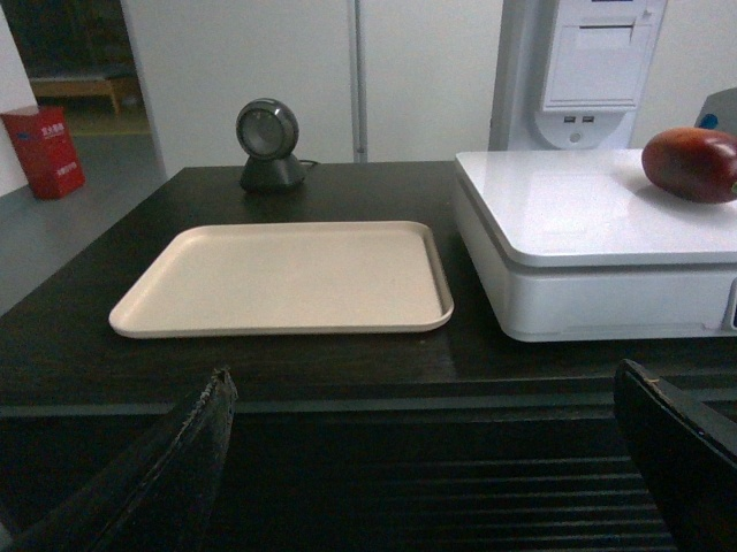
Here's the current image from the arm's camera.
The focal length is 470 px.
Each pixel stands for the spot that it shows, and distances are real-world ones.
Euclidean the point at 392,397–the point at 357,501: 11 cm.
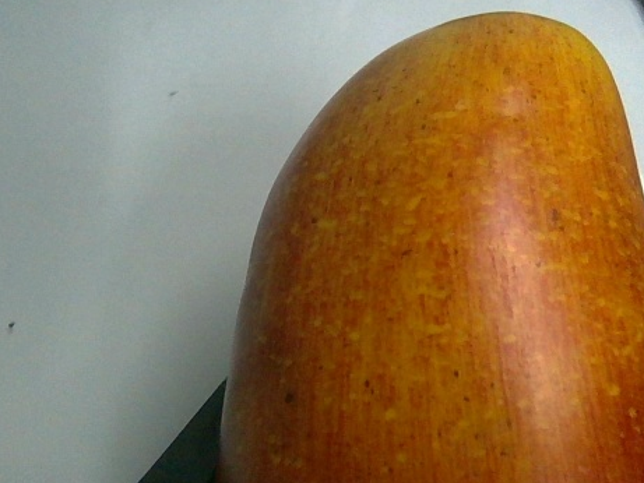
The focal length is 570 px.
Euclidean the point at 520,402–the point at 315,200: 3 cm.
